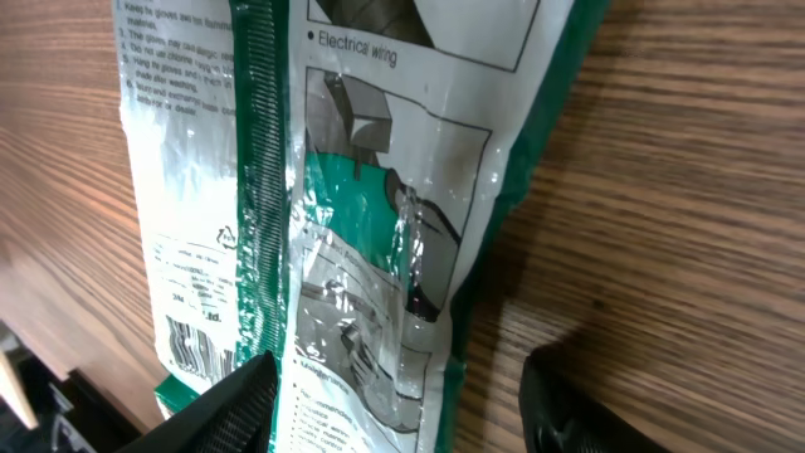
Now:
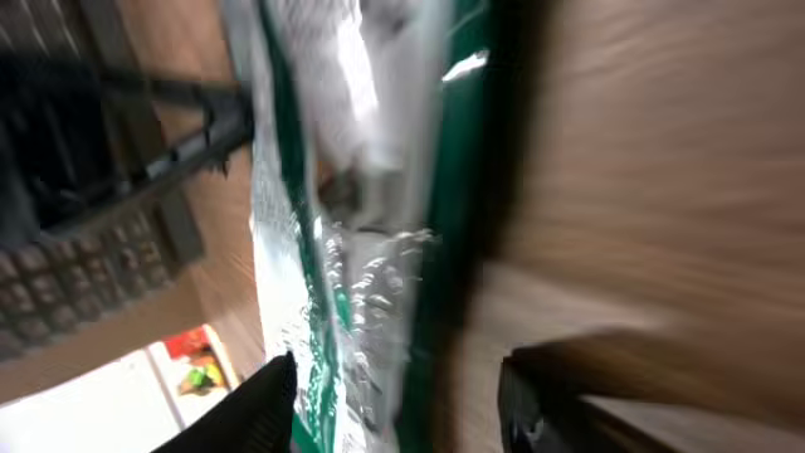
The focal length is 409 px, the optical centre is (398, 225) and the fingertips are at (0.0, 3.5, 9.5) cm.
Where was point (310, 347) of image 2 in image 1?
[237, 289]
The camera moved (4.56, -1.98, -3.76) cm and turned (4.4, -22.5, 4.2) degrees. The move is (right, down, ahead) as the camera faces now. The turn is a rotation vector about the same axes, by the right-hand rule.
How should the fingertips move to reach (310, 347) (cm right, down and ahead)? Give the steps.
Same point in image 1: (237, 289)
Lens distortion: small
With the camera's turn undone = (237, 289) rotated by (-4.4, 22.5, -4.2) degrees = (410, 322)
Disparity in x = 410 - 310 = 100 px
Pixels from centre = 410 - 398 = 12 px
Depth = (focal length * move right - pixels from centre * move ahead) / disparity = (409 * 4.56 - 12 * (-3.76)) / 100 = (1865.04 - (-45.12)) / 100 = 1910.16 / 100 = 19.1 cm
Right of the camera = (x - centre x) * depth / focal length = (310 - 398) * 19.1 / 409 = -4.1 cm
Down from the camera = (y - centre y) * depth / focal length = (347 - 225) * 19.1 / 409 = 5.7 cm
From the fingertips = (right, down, depth) - fingertips = (-4.1, 5.7, 19.1) - (0.0, 3.5, 9.5) = (-4.1, 2.2, 9.6) cm
Between the fingers? no
